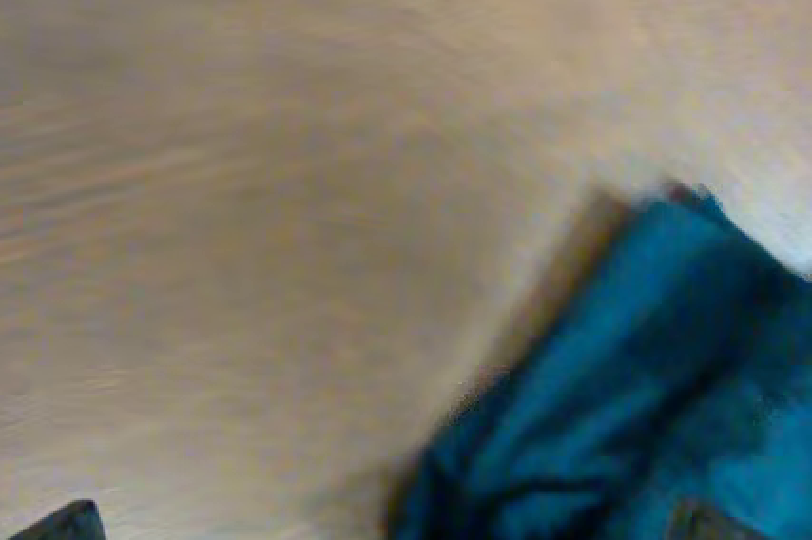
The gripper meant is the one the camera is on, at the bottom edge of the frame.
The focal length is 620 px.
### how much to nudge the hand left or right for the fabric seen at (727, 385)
Right by 0.149 metres.

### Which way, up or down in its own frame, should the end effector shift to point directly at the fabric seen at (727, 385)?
Down.

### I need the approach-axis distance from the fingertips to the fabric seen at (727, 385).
About 0.158 metres.

